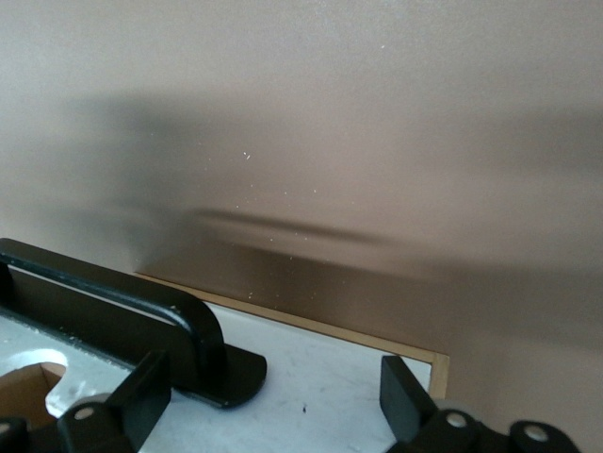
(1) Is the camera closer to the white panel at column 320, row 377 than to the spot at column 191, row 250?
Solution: yes
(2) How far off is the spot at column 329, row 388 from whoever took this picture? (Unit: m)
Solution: about 0.198 metres
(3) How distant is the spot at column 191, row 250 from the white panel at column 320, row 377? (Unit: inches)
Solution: about 8.0 inches
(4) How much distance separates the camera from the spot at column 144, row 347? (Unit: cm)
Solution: about 19.9 centimetres
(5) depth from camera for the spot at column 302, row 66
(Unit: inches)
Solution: about 9.4 inches
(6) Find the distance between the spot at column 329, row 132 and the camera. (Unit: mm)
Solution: about 249 millimetres
